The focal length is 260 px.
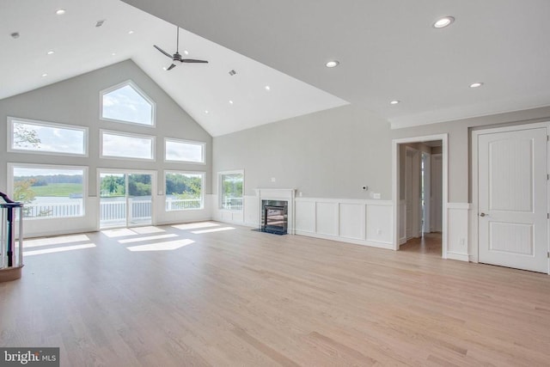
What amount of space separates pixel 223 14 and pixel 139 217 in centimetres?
814

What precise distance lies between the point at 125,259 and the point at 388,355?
4.54m

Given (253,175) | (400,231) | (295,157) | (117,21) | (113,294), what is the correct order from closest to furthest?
(113,294), (117,21), (400,231), (295,157), (253,175)

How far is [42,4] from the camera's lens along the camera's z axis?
11.5ft

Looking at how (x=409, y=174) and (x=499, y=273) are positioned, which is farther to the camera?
(x=409, y=174)

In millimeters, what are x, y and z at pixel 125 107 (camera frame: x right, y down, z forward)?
(-4803, -2422, 8383)

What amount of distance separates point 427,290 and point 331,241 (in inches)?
120

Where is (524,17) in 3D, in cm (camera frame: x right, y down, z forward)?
(207, -137, 217)

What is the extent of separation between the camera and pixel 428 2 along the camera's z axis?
199 cm

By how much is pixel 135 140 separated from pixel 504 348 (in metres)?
9.57

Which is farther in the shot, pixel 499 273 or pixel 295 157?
pixel 295 157

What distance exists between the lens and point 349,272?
4043mm

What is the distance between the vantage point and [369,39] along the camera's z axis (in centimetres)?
252

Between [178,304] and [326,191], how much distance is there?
459 centimetres

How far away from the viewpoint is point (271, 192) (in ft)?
26.2

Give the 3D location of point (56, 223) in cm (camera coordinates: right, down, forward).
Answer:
(-591, 107, 707)

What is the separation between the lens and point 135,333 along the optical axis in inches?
92.2

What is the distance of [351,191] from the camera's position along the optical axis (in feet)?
20.4

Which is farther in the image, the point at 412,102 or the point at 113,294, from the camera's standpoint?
the point at 412,102

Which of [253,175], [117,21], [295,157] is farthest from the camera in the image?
[253,175]

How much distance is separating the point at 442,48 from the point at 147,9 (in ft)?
9.09

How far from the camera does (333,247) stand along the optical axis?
5727 mm

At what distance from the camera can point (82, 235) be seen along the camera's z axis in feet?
23.0
